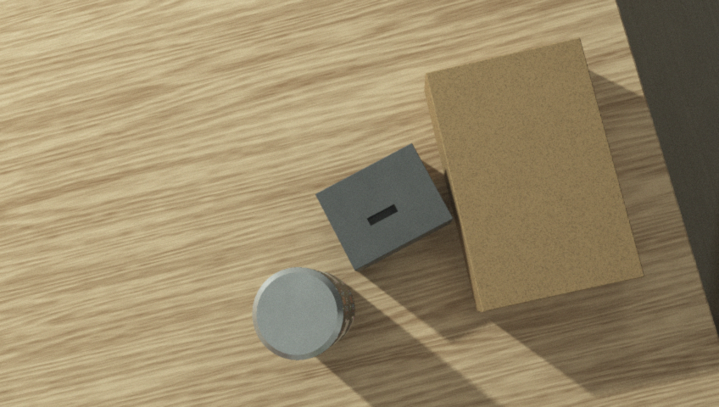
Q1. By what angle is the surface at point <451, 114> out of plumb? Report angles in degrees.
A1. 90

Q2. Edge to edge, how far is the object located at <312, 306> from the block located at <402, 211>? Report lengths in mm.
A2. 15

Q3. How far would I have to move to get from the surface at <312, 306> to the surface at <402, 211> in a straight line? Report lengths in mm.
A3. 124

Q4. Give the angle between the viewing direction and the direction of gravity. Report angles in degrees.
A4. 8

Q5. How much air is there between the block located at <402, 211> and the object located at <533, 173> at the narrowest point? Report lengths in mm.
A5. 5

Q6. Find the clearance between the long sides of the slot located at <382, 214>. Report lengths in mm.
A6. 7

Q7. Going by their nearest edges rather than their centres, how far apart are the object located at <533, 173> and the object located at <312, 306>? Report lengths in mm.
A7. 102

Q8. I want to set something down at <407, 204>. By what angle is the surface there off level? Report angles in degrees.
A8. 0

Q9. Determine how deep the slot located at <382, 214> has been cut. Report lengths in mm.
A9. 13

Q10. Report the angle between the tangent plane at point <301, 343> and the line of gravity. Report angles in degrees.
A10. 90

